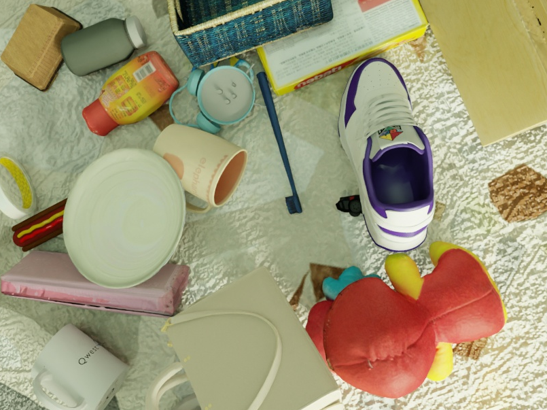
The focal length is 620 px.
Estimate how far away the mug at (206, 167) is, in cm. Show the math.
Edges: (153, 146), (238, 185)
Real size ≈ 12.0 cm
Size in the image = √((238 - 153)² + (185 - 146)²) = 94 px
Distance from the camera = focal length × real size / size in the image = 620 × 12.0 / 94 = 79.1 cm
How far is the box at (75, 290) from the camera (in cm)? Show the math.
Edges: (2, 275), (183, 293)
Real size ≈ 23.8 cm
Size in the image = √((183 - 2)² + (293 - 275)²) = 182 px
Distance from the camera = focal length × real size / size in the image = 620 × 23.8 / 182 = 81.1 cm
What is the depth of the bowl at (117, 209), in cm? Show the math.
Edges: (124, 148), (124, 288)
Real size ≈ 17.8 cm
Size in the image = 288 - 148 = 140 px
Distance from the camera = focal length × real size / size in the image = 620 × 17.8 / 140 = 78.8 cm
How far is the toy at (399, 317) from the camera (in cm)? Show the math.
Edges: (328, 366), (491, 277)
Real size ≈ 20.6 cm
Size in the image = √((491 - 328)² + (366 - 277)²) = 186 px
Distance from the camera = focal length × real size / size in the image = 620 × 20.6 / 186 = 68.7 cm
